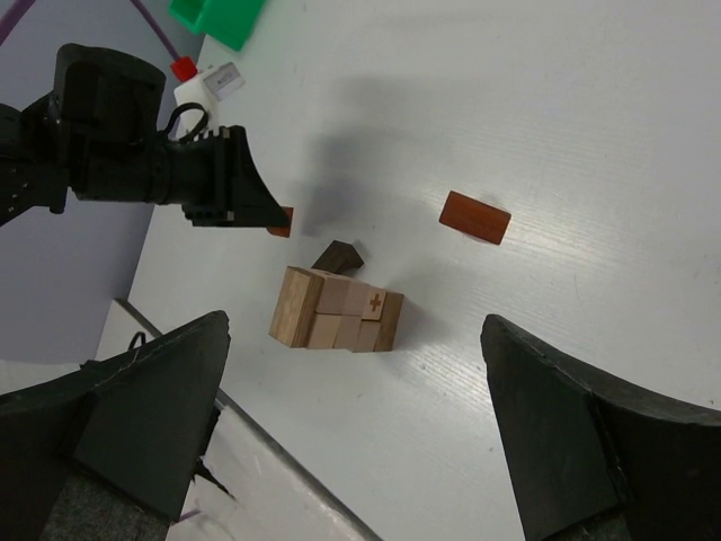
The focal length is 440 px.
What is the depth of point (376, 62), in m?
0.510
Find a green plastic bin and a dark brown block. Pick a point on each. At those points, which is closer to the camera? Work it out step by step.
Green plastic bin: pixel (223, 19), depth ~ 63.8 cm
Dark brown block: pixel (466, 214), depth ~ 38.5 cm
Compare the depths: 38.5 < 63.8
Answer: dark brown block
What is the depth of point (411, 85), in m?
0.475
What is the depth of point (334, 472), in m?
0.470
